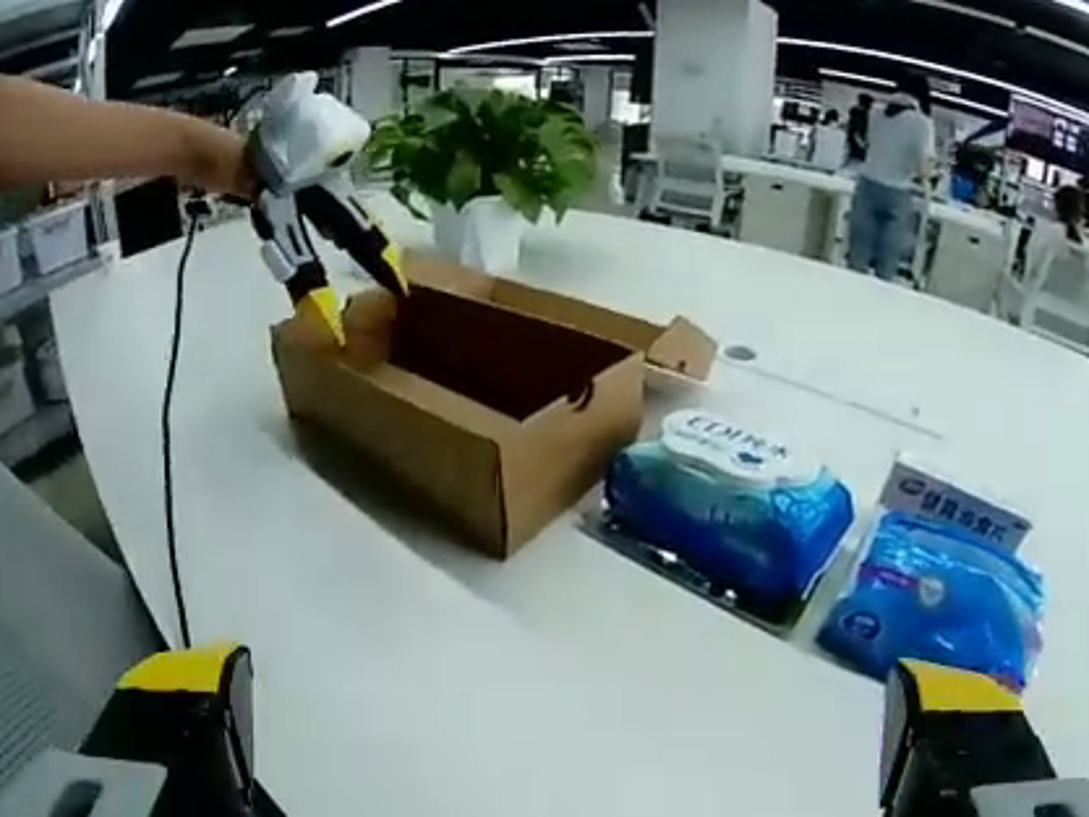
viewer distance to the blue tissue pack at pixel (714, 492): 31.2 cm
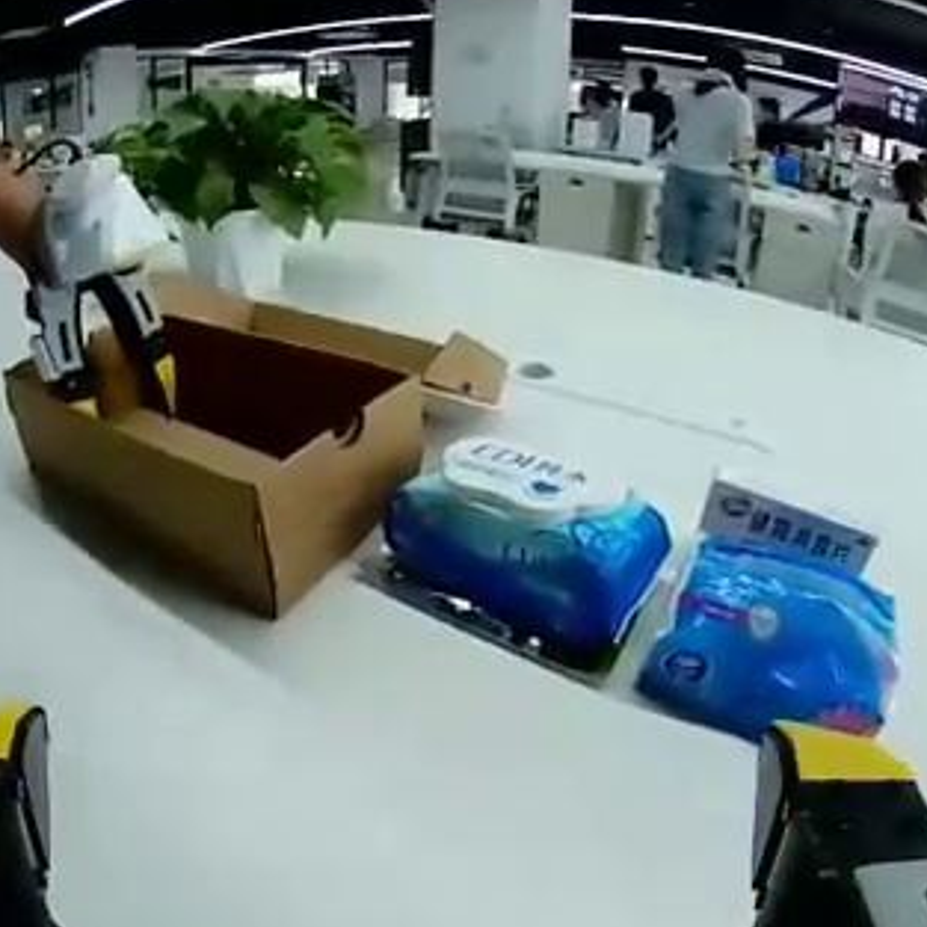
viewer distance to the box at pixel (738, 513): 34.3 cm
